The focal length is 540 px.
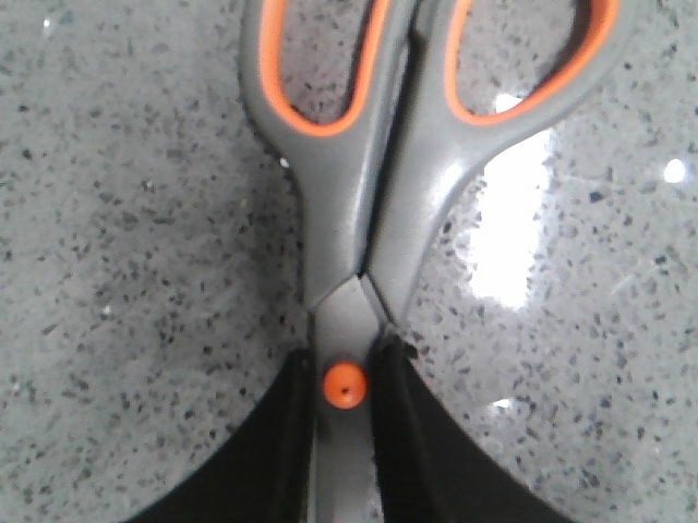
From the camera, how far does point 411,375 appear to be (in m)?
0.10

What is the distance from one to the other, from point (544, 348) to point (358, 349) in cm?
4.6

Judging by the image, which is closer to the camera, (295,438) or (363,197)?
(295,438)

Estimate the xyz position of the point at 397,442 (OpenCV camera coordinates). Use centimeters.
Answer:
(0.8, 3.3, 8.8)

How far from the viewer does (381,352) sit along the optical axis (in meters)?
0.11

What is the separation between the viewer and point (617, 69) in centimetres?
12.0

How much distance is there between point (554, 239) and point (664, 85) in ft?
0.13

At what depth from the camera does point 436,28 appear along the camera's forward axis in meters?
0.11

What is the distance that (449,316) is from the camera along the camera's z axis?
12.8cm

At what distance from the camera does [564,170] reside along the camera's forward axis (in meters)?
0.12

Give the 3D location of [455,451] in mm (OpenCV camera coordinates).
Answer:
(15, 30, 77)

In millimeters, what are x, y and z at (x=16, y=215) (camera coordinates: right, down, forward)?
(-80, -6, 130)

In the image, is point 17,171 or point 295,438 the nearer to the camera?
point 295,438

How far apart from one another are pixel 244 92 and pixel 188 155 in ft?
0.07

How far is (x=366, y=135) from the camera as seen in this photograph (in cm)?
11.6

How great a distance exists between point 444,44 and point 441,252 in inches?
1.81

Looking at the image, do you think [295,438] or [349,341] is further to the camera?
[349,341]

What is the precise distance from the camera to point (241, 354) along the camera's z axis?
131 mm

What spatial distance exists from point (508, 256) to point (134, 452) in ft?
0.34

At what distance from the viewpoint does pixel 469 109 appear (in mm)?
123

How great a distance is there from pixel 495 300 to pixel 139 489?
0.10 m
